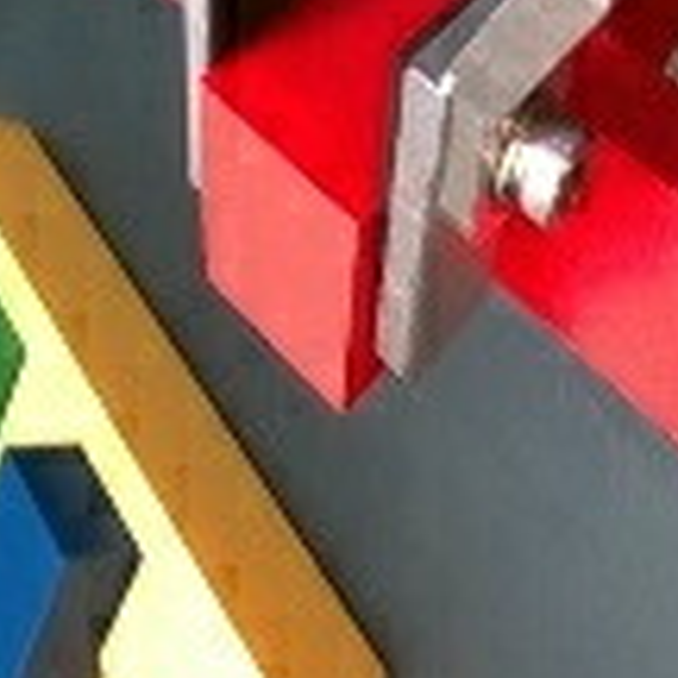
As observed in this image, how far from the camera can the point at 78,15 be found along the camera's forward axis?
15.40 inches

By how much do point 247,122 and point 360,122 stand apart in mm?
16

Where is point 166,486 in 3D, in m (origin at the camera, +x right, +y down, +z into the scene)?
(-0.052, 0.033, 0.292)

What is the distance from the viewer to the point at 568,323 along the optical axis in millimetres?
159

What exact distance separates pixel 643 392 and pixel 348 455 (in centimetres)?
16.4

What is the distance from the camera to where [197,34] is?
0.489 ft

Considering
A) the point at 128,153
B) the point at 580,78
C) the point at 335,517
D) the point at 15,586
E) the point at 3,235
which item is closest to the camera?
the point at 580,78

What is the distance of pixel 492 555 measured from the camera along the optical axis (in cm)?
28.1

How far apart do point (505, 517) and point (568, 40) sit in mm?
171

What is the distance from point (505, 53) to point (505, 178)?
0.45 inches

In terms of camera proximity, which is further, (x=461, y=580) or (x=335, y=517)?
(x=335, y=517)

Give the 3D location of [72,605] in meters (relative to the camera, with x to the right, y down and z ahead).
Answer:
(-0.077, 0.058, 0.277)

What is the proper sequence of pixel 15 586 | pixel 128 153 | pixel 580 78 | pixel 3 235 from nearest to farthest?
pixel 580 78, pixel 15 586, pixel 3 235, pixel 128 153

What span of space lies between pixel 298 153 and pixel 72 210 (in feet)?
0.836

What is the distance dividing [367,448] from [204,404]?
2.50 inches

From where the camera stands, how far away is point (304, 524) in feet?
1.050

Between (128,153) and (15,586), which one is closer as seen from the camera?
(15,586)

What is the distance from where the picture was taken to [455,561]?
0.945 ft

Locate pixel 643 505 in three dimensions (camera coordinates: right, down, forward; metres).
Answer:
(0.078, 0.032, 0.257)

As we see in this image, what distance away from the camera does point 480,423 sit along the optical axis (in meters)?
0.284

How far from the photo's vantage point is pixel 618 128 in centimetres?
15.0

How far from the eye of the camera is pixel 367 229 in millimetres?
137
